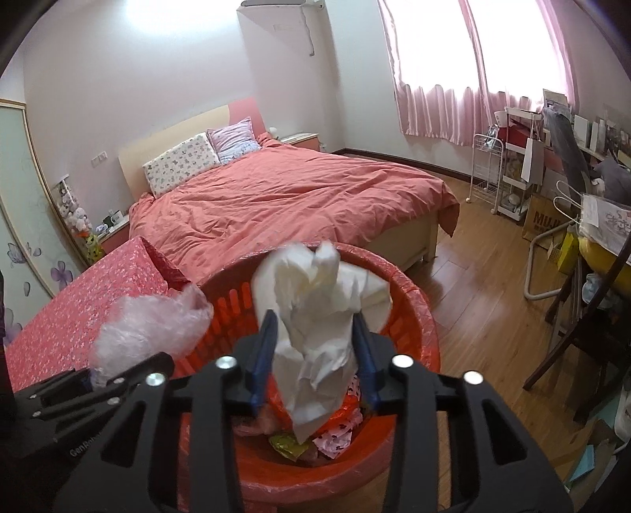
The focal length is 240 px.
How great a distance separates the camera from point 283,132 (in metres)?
2.45

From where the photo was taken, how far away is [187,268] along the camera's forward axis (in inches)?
27.72

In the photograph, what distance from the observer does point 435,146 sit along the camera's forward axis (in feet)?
6.36

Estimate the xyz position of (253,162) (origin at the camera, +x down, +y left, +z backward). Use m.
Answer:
(-0.736, 0.464, -1.718)

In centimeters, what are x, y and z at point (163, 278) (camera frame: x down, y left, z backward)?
(5.0, 37.0, -51.3)

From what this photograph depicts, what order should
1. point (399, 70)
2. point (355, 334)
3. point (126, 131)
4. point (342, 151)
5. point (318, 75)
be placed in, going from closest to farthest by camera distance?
1. point (355, 334)
2. point (126, 131)
3. point (399, 70)
4. point (318, 75)
5. point (342, 151)

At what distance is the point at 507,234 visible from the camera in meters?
1.22

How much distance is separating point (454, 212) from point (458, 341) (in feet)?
1.91

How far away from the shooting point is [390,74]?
5.996 feet

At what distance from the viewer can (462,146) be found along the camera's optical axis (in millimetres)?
1692

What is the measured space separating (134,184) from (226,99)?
48.25 inches

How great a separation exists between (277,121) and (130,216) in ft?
5.89

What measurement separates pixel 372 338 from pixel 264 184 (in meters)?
1.31

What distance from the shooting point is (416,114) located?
1852mm

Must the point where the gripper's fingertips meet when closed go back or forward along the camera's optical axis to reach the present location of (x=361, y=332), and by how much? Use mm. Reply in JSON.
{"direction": "back", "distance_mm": 32}

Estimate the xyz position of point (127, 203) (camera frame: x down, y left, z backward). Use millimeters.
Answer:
(-531, 1809, -1800)

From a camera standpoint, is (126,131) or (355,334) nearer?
(355,334)

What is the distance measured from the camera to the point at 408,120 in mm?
1987

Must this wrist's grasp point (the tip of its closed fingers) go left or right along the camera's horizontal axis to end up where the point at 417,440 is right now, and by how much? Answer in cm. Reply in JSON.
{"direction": "right", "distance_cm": 2.4}

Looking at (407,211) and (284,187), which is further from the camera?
(284,187)

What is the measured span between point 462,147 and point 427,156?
41.9 cm

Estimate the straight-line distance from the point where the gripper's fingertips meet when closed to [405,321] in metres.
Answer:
0.11

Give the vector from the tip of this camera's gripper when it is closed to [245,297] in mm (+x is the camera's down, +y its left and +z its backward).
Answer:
(15, 92, -181)

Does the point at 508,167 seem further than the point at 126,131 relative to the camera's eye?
No

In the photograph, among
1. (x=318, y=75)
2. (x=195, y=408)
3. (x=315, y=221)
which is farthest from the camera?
(x=318, y=75)

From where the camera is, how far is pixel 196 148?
1.82 meters

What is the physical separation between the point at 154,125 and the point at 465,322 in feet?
9.04
